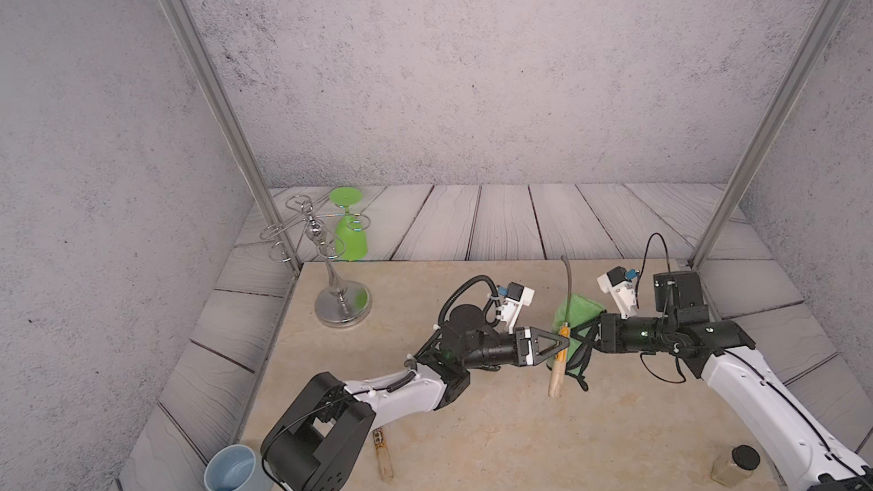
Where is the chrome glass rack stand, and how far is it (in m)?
(346, 305), 1.135 m
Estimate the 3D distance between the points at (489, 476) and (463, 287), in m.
0.432
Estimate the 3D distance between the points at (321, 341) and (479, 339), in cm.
56.1
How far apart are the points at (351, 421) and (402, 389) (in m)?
0.113
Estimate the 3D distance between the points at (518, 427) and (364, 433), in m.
0.499
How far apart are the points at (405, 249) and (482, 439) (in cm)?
59.6
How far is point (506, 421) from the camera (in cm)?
92.9
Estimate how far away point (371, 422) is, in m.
0.491
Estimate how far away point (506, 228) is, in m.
1.188
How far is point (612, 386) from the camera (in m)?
0.983
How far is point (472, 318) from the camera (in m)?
0.672
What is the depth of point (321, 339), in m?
1.078
